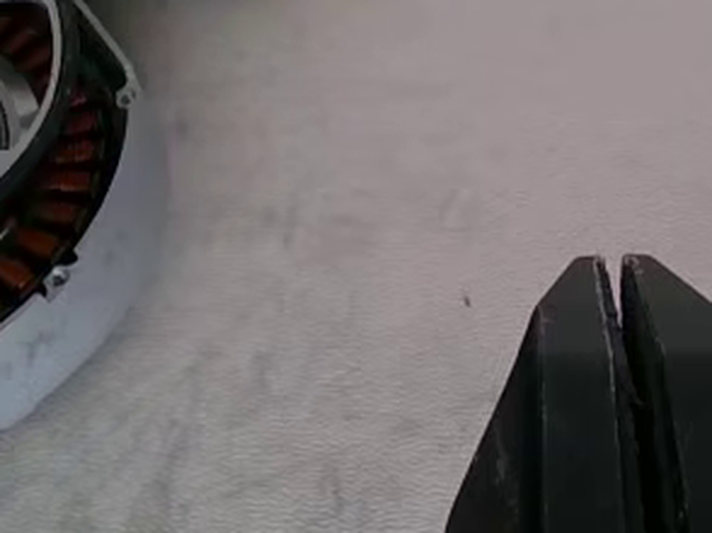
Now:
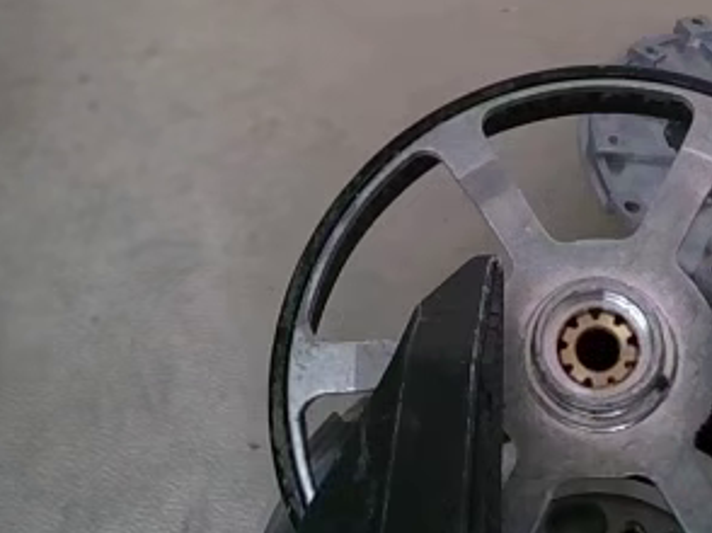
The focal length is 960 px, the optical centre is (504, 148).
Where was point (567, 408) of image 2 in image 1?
out of view
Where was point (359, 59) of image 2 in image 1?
out of view
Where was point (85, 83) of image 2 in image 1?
out of view
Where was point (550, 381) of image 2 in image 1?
out of view
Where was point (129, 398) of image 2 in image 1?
out of view
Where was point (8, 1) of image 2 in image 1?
out of view
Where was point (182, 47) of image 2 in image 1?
out of view
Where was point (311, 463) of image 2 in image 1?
on the gripper
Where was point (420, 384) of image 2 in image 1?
on the gripper
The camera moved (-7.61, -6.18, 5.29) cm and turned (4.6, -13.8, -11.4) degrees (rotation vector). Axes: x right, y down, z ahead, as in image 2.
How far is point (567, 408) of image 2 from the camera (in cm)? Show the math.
Match in image 1: out of view, so can't triangulate
Depth ≈ 9.8 cm
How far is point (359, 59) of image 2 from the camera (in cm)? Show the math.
Match in image 1: out of view, so can't triangulate
Depth ≈ 21.5 cm
